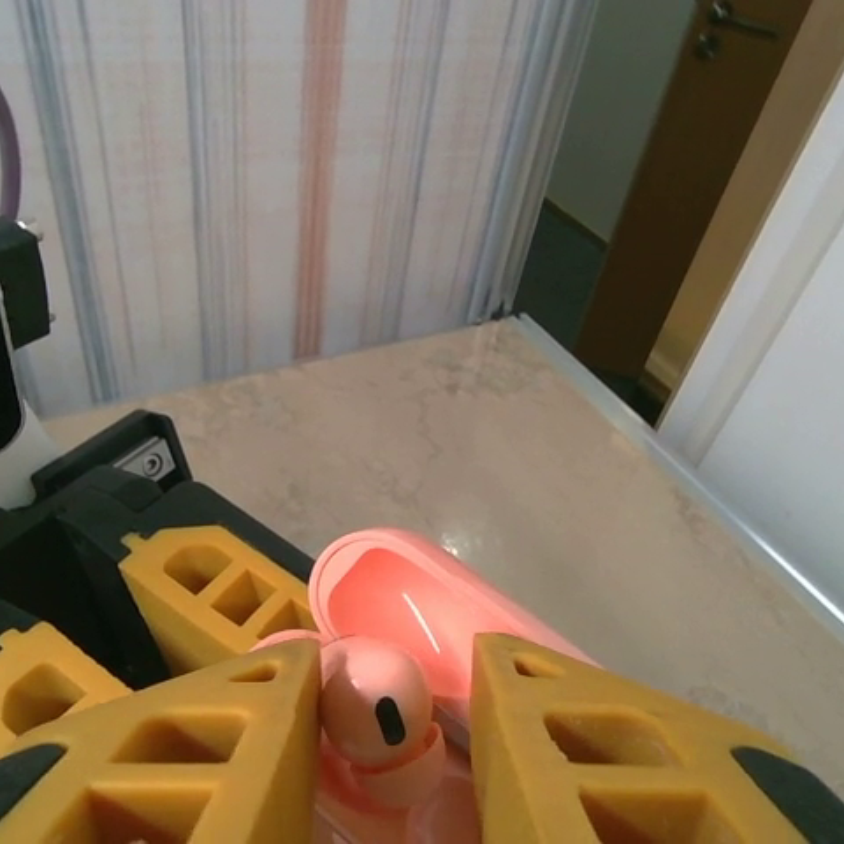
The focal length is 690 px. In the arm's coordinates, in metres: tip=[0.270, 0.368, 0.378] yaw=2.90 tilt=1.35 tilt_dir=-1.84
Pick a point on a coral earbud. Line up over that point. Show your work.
Coral earbud: at (378, 700)
Spot straight below the gripper: (398, 667)
Gap right in the image ≈ -0.003 m
Gap up in the image ≈ -0.007 m
Image right, in the arm's axes = (cos(yaw), sin(yaw)) = (cos(2.90), sin(2.90)) = (-0.971, 0.239)
Image up, in the arm's axes = (-sin(yaw), cos(yaw)) = (-0.239, -0.971)
Move = gap right × image right + gap up × image up = -0.003 × (-0.971, 0.239) + (-0.007) × (-0.239, -0.971) = (0.005, 0.006) m
New position = tip + move = (0.270, 0.368) + (0.005, 0.006) = (0.275, 0.374) m
Distance to move = √(0.005² + 0.006²) = 0.008 m
Lined up to begin with (within 0.02 m)? 0.008 < 0.02, so yes
